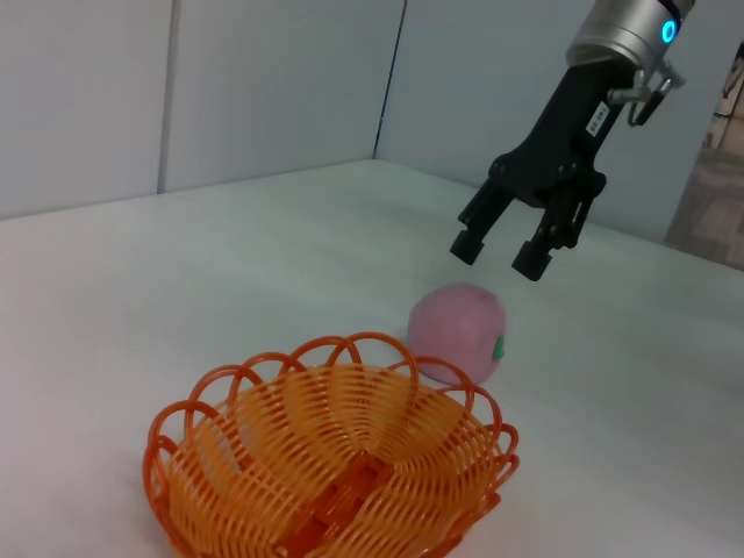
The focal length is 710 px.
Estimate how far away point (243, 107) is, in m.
0.675
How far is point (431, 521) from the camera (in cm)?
27.4
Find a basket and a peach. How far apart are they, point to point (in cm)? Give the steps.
Basket: pixel (331, 460), depth ~ 30.3 cm
Peach: pixel (458, 331), depth ~ 39.4 cm
Difference across the image ~ 8.2 cm
Depth difference = 39.4 - 30.3 = 9.1 cm
Distance = sqrt(difference across the image**2 + depth difference**2) = sqrt(8.2**2 + 9.1**2) = 12.2 cm
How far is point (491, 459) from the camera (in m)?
0.292
